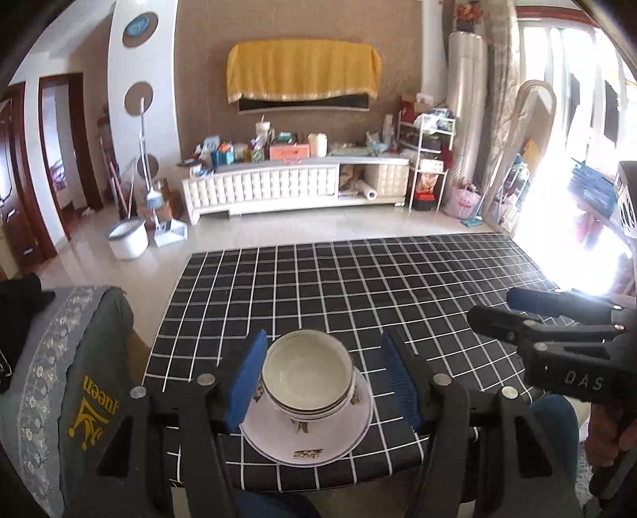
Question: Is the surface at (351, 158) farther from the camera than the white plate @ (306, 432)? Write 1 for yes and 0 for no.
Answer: 1

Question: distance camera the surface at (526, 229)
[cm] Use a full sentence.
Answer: The surface at (526, 229) is at a depth of 159.8 centimeters.

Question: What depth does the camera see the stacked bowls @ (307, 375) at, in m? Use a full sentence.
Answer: Measured from the camera, the stacked bowls @ (307, 375) is 0.268 meters away.

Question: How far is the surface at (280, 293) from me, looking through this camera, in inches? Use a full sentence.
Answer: Seen from the camera, the surface at (280, 293) lies at a depth of 20.9 inches.

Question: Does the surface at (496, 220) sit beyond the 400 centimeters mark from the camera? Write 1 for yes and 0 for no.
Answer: 0

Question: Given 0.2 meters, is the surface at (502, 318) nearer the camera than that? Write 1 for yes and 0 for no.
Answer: 1

